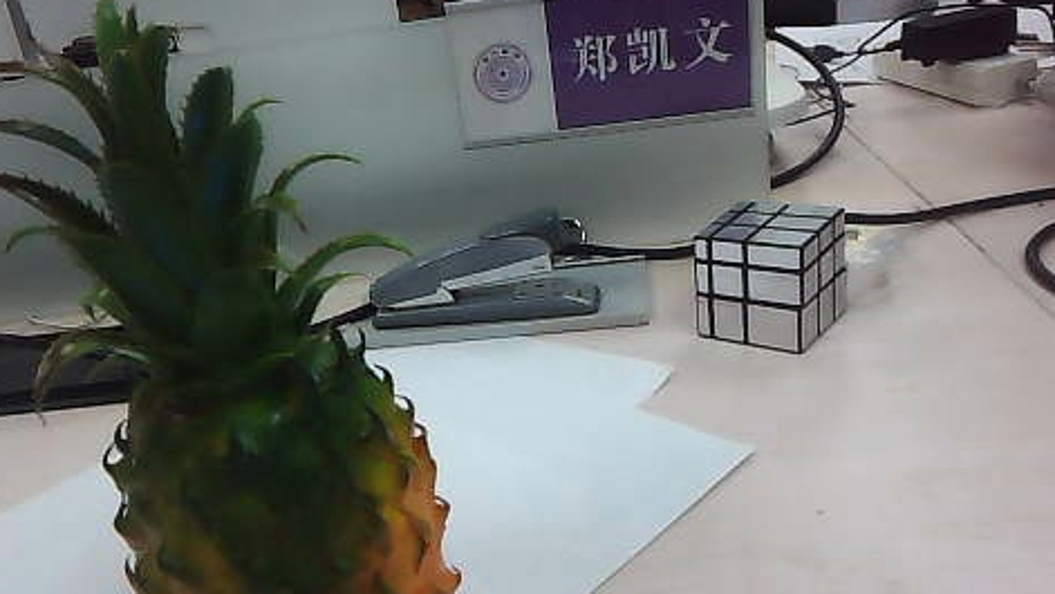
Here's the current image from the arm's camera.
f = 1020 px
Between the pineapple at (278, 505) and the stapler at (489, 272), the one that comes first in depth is the pineapple.
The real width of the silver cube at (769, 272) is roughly 7.8 cm.
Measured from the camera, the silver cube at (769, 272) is 49.8 cm away.
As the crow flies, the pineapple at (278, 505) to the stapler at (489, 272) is 33.1 cm.
